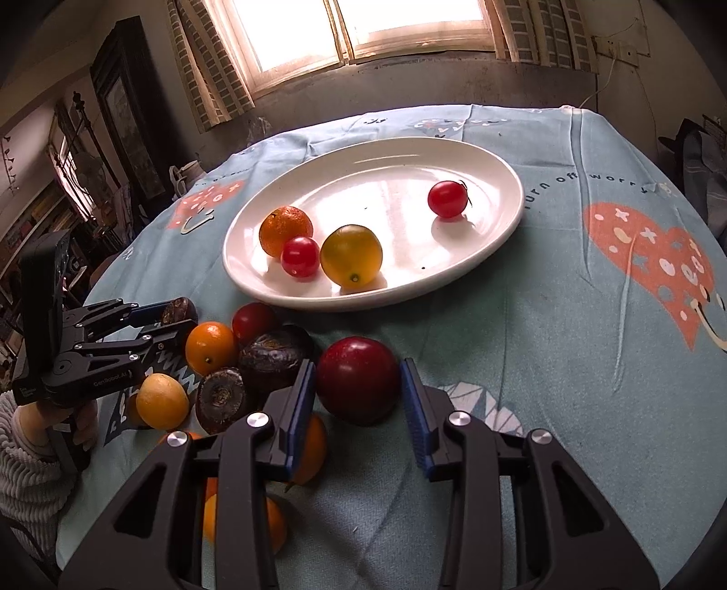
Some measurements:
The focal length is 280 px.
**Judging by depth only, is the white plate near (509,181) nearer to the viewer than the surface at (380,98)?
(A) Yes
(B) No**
(A)

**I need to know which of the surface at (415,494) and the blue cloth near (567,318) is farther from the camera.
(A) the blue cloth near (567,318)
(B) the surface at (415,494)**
(A)

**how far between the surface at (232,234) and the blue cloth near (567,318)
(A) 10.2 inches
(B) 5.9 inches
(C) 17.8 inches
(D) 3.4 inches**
(A)

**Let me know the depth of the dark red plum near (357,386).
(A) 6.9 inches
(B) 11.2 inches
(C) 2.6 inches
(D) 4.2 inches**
(D)

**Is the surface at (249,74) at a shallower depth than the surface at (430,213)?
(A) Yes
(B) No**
(B)

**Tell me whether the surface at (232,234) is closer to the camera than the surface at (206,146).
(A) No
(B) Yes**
(B)

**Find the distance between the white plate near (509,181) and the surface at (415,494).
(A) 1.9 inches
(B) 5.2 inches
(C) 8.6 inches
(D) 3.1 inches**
(C)

